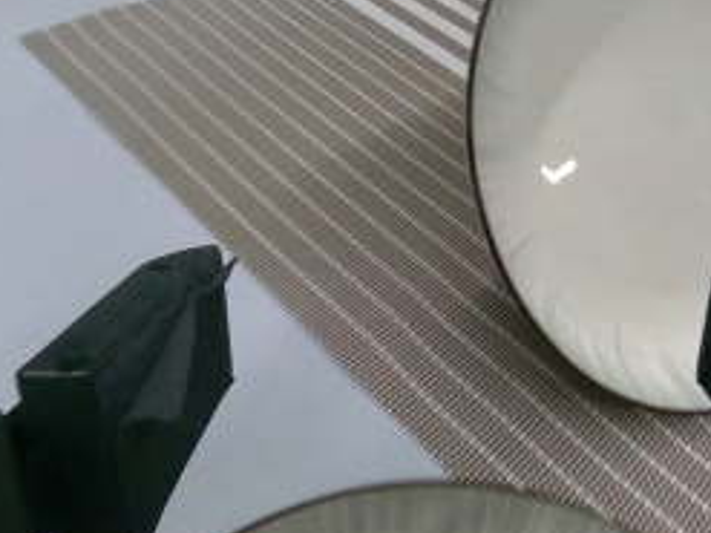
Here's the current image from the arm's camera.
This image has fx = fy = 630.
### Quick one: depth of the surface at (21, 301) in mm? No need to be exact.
~215 millimetres

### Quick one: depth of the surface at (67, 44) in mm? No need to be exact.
~302 millimetres

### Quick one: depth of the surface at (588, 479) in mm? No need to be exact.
~186 millimetres

